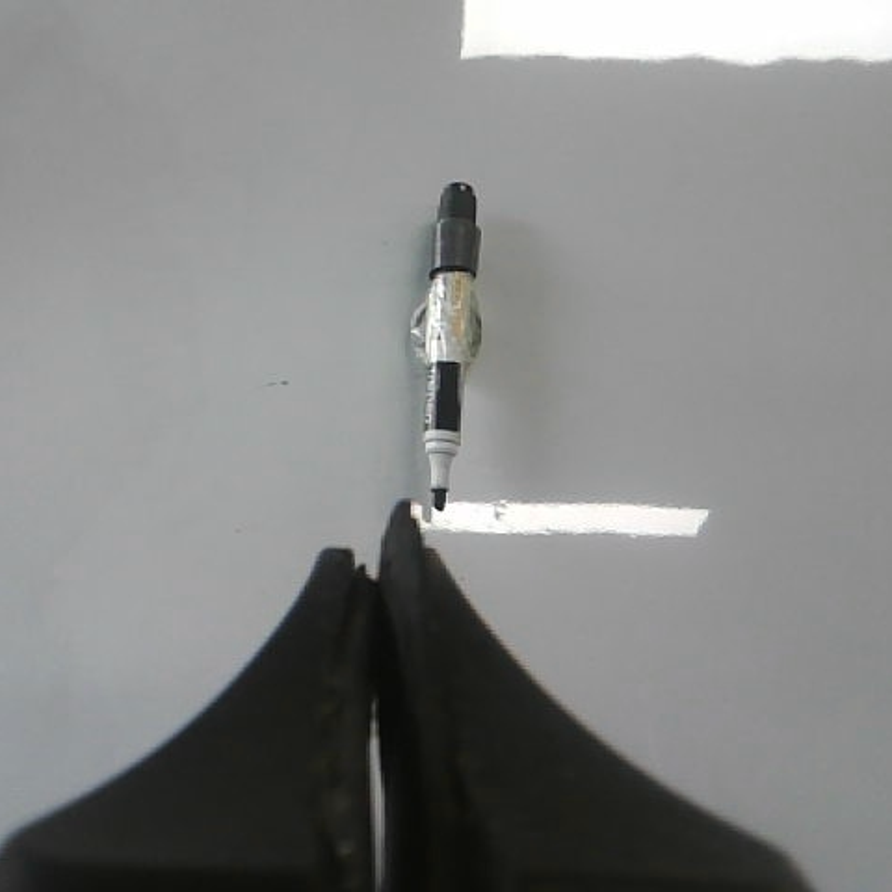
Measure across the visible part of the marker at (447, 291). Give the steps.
Physical span ≈ 12.7 cm
Edge pixels: (447, 184), (447, 489)
Span in pixels = 489 - 184 = 305 px
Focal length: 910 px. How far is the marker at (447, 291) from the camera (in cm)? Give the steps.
Distance from the camera = focal length · physical span / span in pixels = 910 · 12.7 / 305 = 37.9 cm
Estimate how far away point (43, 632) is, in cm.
35.4
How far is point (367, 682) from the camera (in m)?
0.10
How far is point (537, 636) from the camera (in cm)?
36.3
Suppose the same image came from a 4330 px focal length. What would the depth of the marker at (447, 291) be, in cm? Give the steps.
Distance from the camera = focal length · physical span / span in pixels = 4330 · 12.7 / 305 = 180.3 cm
